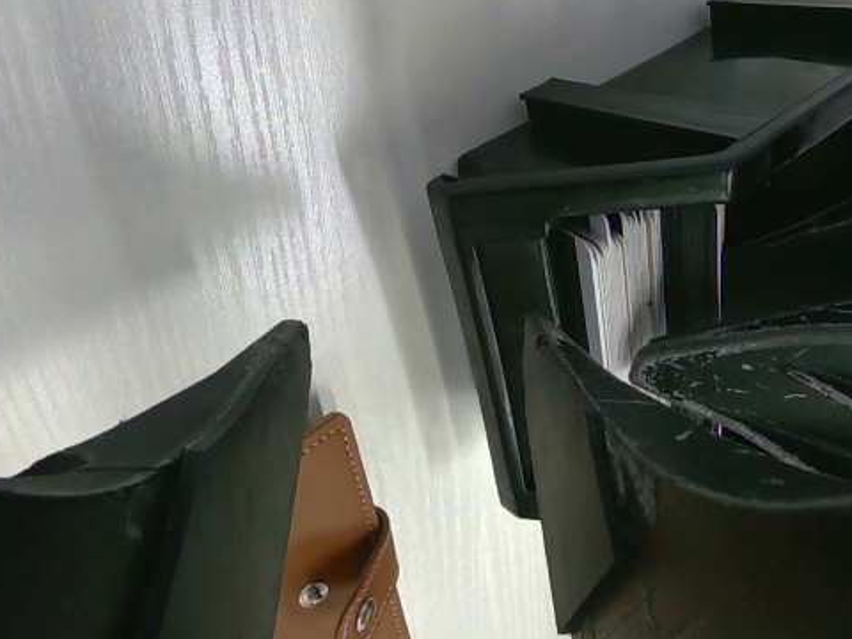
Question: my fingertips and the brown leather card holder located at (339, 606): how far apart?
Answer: Distance is 102 mm.

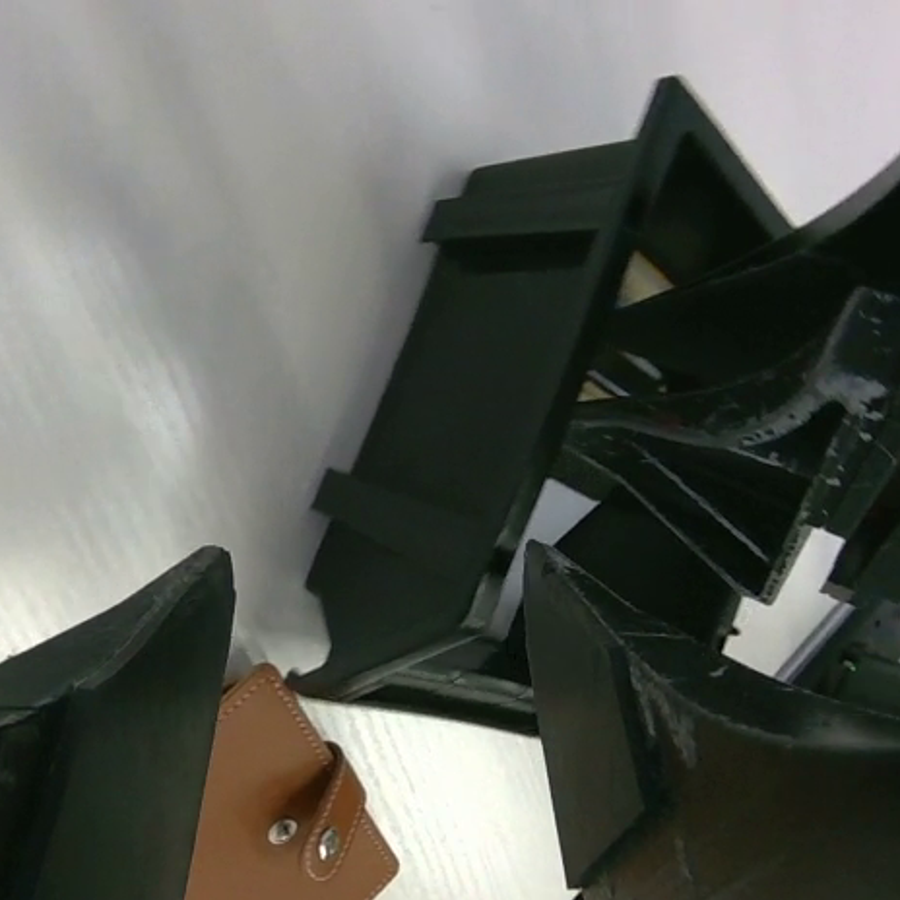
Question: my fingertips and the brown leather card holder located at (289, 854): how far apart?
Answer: Distance is 138 mm.

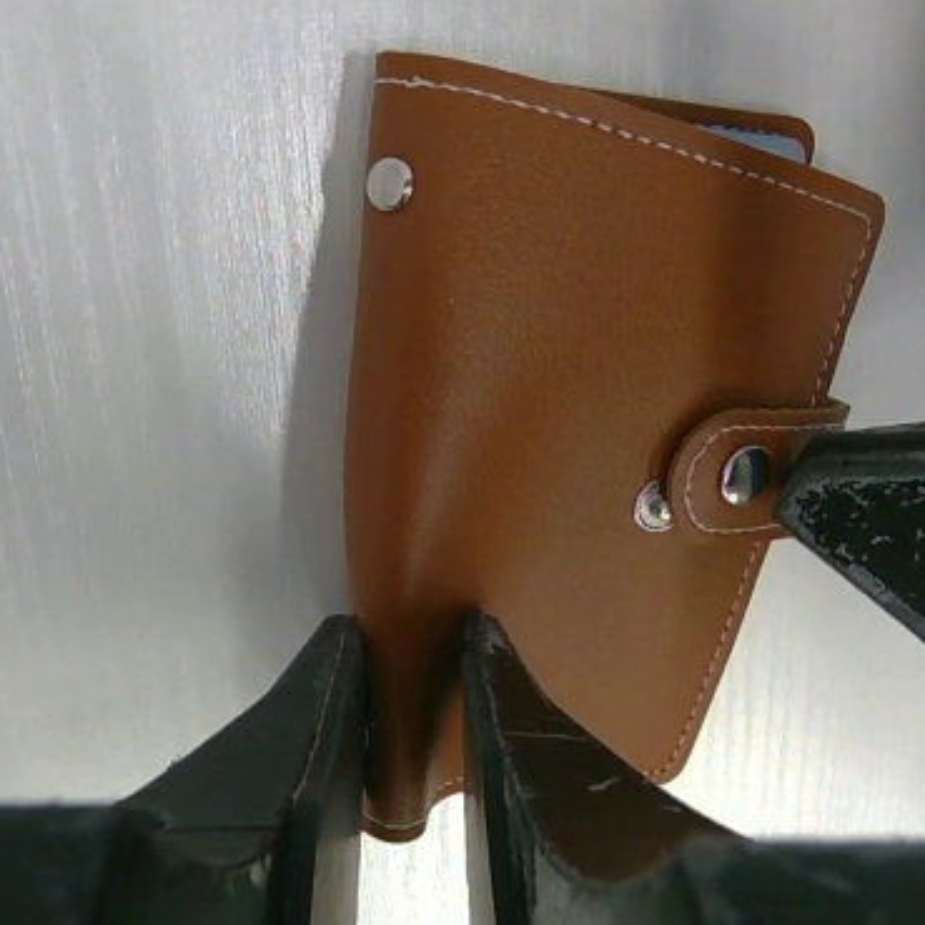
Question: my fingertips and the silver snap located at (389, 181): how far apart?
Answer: Distance is 67 mm.

